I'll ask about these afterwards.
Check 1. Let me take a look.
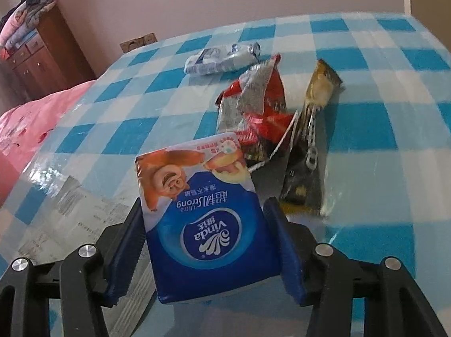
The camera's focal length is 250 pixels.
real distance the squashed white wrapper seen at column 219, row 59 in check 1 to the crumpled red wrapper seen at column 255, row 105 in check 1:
0.12 meters
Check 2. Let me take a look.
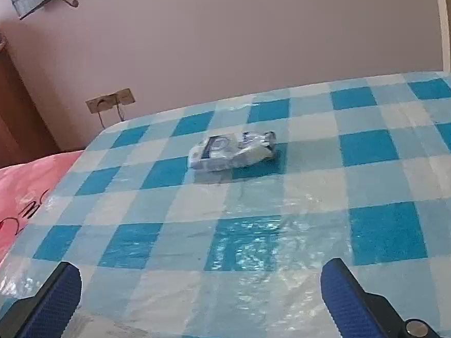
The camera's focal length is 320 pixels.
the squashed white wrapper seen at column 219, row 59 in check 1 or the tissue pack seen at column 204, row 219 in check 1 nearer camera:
the tissue pack
